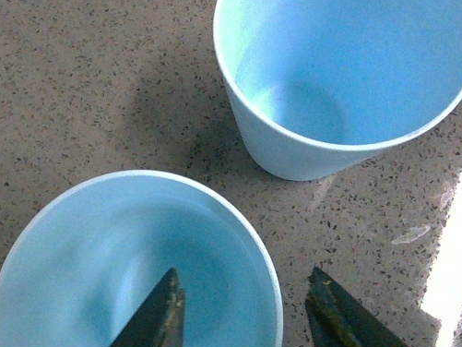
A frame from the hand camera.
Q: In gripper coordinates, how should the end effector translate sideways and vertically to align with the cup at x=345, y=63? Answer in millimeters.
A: It's 56 millimeters right and 38 millimeters up.
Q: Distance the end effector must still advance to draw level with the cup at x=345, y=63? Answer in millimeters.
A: It's 98 millimeters.
